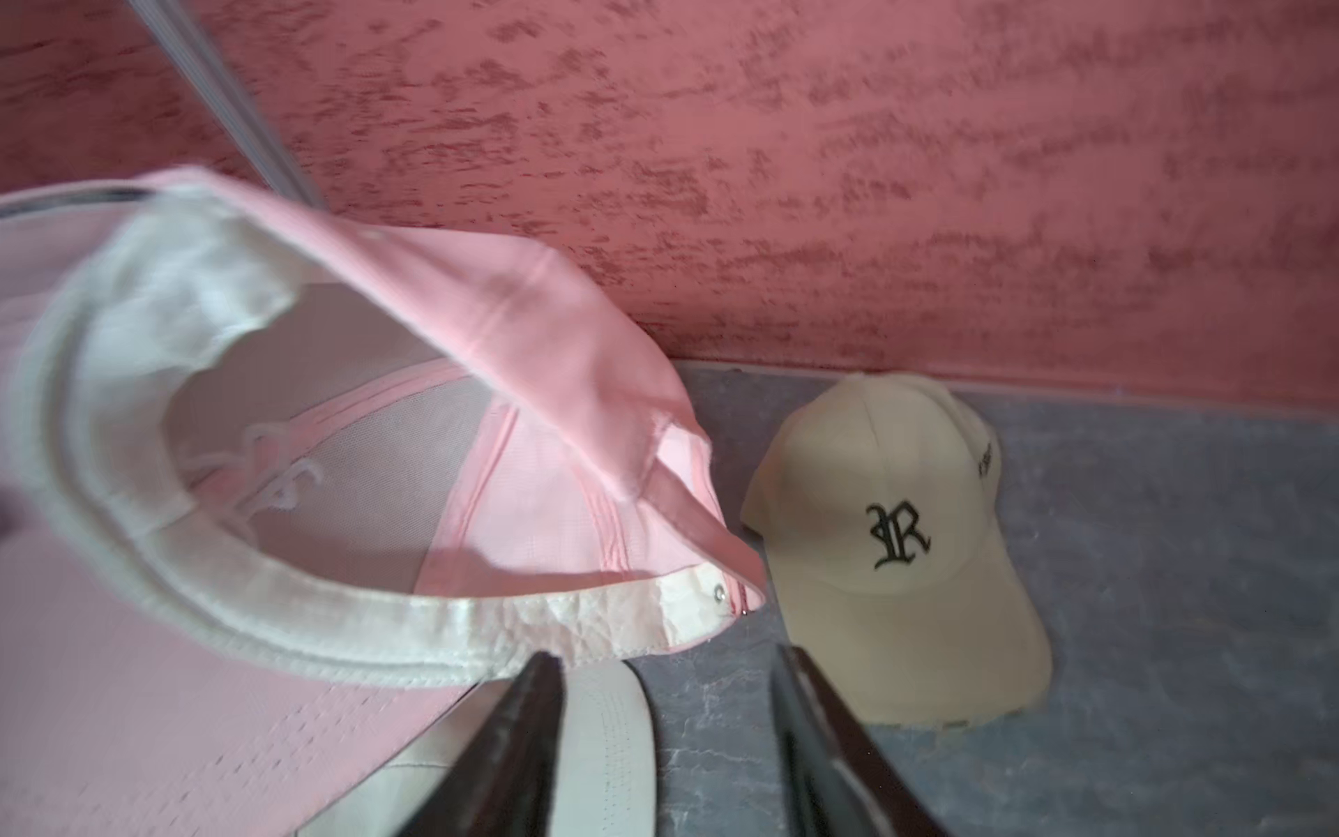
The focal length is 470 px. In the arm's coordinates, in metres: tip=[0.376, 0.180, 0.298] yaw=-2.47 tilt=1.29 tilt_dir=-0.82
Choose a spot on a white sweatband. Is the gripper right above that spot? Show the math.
White sweatband: at (346, 622)
Where the gripper would land: below the picture
Error right in the picture: about -0.124 m
Error up in the picture: about 0.037 m
Picture right, in the arm's axes = (cos(yaw), sin(yaw)) = (cos(-2.47), sin(-2.47)) = (-0.783, -0.622)
Picture up, in the arm's axes = (-sin(yaw), cos(yaw)) = (0.622, -0.783)
Move = error right * picture right + error up * picture up = -0.124 * (-0.783, -0.622) + 0.037 * (0.622, -0.783) = (0.120, 0.048) m
Goal = tip + move = (0.376, 0.180) + (0.120, 0.048) = (0.496, 0.228) m
Length of the move = sqrt(0.120^2 + 0.048^2) = 0.129 m
Lined up (within 0.02 m)? 0.129 >= 0.02, so no
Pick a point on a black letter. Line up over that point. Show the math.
Black letter: at (883, 521)
Where the gripper would land: below the picture
Error right in the picture: about 0.102 m
Error up in the picture: about 0.155 m
Picture right, in the arm's axes = (cos(yaw), sin(yaw)) = (cos(-2.47), sin(-2.47)) = (-0.783, -0.622)
Picture up, in the arm's axes = (-sin(yaw), cos(yaw)) = (0.622, -0.783)
Move = error right * picture right + error up * picture up = 0.102 * (-0.783, -0.622) + 0.155 * (0.622, -0.783) = (0.017, -0.185) m
Goal = tip + move = (0.376, 0.180) + (0.017, -0.185) = (0.393, -0.005) m
Length of the move = sqrt(0.017^2 + (-0.185)^2) = 0.186 m
Already lined up (within 0.02 m)? 0.186 >= 0.02, so no
